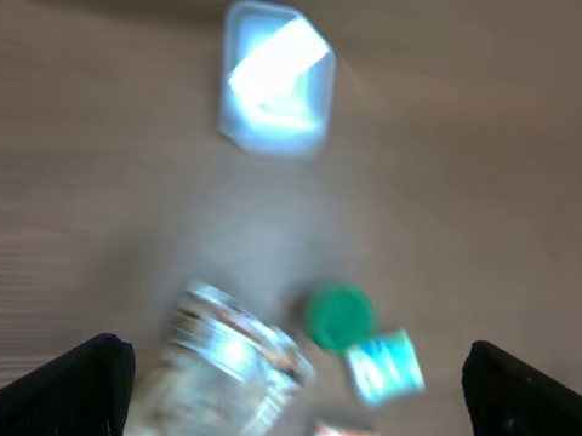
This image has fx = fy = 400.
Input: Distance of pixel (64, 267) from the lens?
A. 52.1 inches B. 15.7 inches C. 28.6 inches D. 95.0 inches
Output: B. 15.7 inches
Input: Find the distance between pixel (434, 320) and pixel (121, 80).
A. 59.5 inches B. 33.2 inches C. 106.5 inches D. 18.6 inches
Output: D. 18.6 inches
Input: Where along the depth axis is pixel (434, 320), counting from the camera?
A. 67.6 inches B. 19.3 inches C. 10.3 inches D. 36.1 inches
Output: B. 19.3 inches
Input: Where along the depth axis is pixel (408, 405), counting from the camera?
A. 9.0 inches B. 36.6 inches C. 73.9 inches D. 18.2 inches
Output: D. 18.2 inches
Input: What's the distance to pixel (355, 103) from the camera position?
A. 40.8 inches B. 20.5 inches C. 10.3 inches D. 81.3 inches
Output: B. 20.5 inches
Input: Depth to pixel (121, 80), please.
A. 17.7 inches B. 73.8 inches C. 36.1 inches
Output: A. 17.7 inches
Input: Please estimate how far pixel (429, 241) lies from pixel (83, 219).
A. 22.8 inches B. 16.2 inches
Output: B. 16.2 inches
